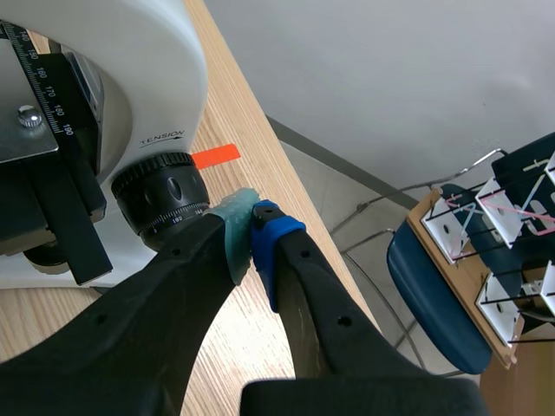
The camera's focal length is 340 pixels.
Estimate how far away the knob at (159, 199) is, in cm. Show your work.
Physical size ~ 5.5 cm
Edges: (125, 218), (201, 176)
Size in the image = sqrt((201 - 125)**2 + (218 - 176)**2) = 87 px
Distance from the camera = focal length * physical size / size in the image = 340 * 5.5 / 87 = 21.5 cm
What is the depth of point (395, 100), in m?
1.144
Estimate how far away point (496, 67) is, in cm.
94.1
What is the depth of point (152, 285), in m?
0.074
